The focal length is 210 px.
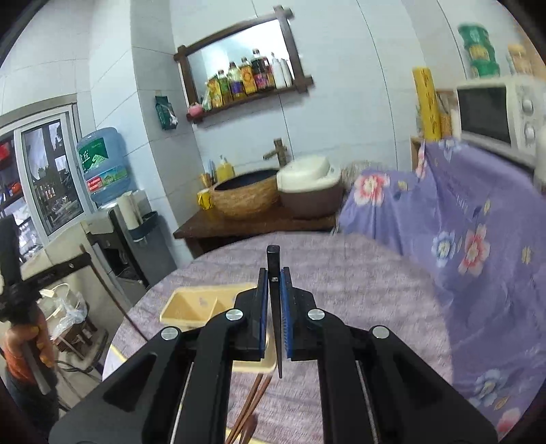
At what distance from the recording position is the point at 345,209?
2.407 feet

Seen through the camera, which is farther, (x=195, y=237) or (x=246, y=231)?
(x=195, y=237)

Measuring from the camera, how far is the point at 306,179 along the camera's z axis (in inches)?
27.37

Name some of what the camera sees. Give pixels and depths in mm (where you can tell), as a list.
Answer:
- black chopstick [275,307]
- pale yellow divided tray [186,309]: 302 mm

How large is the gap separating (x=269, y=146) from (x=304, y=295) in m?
1.148

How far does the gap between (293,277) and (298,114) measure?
0.886m

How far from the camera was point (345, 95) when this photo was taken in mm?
913

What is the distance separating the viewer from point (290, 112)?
102.9 cm

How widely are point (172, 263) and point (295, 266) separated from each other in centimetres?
93.6

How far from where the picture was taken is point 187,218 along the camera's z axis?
3.665ft

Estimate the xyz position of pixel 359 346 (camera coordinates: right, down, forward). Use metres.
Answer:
(0.031, 0.045, 0.060)

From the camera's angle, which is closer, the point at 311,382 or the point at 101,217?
the point at 311,382

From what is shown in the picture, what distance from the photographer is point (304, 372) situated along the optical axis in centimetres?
27.3

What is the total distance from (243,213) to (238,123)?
58.3cm

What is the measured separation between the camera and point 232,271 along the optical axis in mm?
586

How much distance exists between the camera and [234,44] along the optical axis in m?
0.879

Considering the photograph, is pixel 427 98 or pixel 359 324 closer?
pixel 359 324

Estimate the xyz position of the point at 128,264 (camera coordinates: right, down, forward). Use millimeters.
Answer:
(-785, 241, 926)
